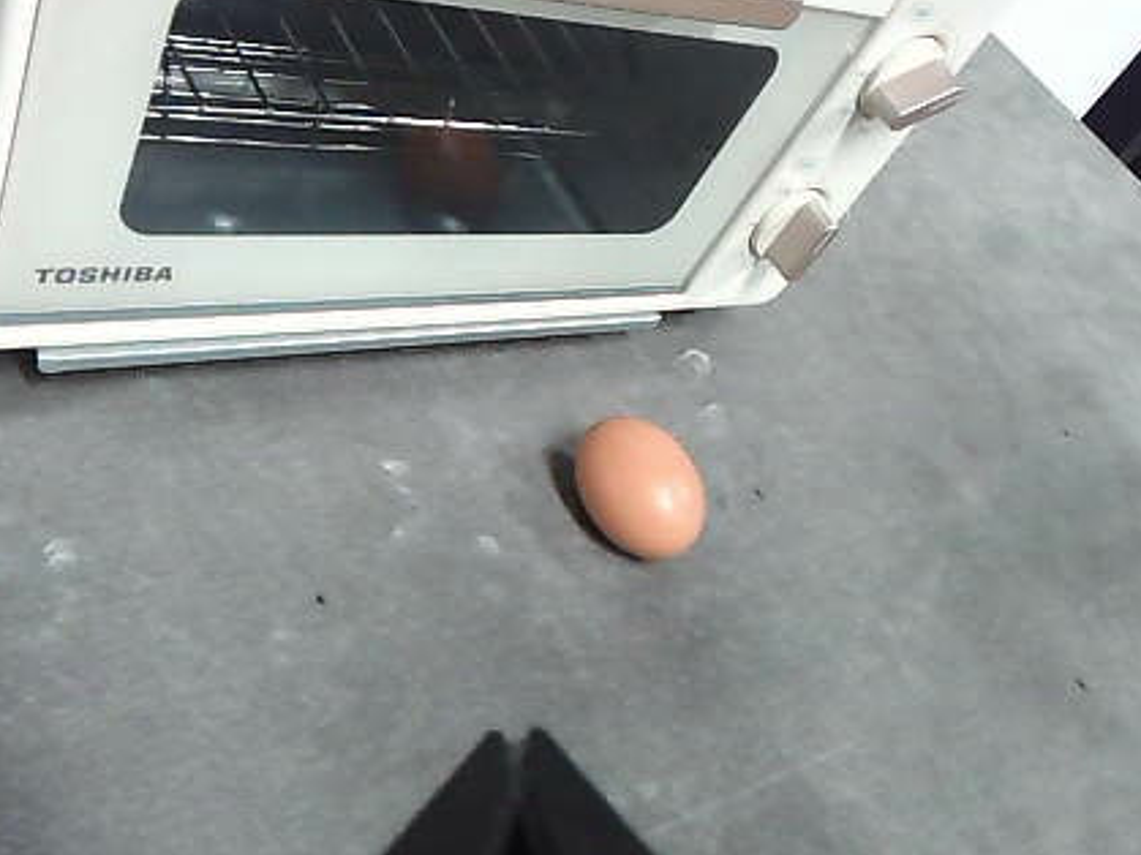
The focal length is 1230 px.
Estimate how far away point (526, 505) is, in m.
0.47
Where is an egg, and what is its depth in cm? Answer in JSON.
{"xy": [641, 486], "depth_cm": 46.0}
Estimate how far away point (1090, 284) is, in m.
0.84
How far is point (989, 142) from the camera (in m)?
0.92
